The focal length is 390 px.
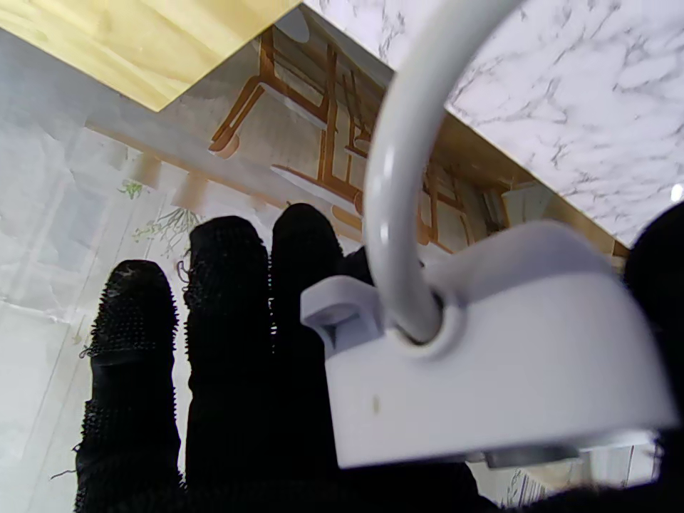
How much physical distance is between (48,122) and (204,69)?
32.5 centimetres

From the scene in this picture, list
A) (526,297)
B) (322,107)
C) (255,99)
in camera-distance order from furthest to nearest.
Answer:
(322,107) > (255,99) > (526,297)

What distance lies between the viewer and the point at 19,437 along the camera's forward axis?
0.364 m

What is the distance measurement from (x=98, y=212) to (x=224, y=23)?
1.139 feet

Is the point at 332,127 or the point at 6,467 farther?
the point at 332,127

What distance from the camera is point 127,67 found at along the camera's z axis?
9.13 inches

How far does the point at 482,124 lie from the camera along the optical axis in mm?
507

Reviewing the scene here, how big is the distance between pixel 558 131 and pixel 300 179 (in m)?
0.347

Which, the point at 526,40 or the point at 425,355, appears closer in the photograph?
the point at 425,355

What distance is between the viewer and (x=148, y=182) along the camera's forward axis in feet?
1.532

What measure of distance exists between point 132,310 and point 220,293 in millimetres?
23

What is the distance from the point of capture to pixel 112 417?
92 mm

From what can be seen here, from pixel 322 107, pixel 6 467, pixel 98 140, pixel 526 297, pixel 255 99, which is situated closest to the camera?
pixel 526 297

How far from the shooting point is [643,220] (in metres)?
0.640

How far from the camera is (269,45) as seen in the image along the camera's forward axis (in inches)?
24.04

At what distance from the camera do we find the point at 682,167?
48.1 centimetres

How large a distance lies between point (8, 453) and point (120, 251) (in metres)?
0.223

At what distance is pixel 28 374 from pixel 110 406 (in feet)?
1.285

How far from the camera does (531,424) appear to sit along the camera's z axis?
0.177 ft

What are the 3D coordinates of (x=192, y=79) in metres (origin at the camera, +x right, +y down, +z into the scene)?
(-0.089, -0.105, 0.229)

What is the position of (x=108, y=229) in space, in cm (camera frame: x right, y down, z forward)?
(-26.7, -3.1, 43.5)

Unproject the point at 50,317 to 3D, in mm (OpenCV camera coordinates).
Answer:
(-305, 64, 393)

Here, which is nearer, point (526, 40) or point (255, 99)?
point (526, 40)
